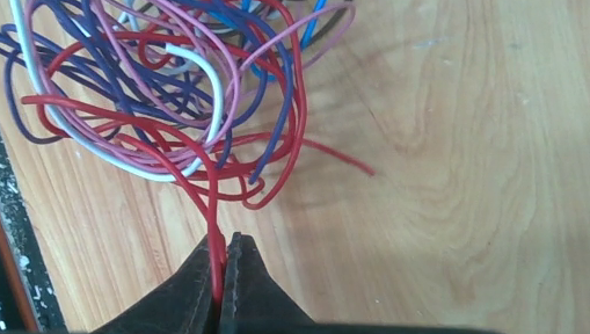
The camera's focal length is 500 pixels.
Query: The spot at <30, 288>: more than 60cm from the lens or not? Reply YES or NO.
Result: NO
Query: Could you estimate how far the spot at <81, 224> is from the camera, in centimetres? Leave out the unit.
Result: 20.2
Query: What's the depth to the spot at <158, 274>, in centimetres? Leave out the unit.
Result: 19.5
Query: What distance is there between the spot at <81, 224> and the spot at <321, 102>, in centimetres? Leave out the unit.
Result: 11.6
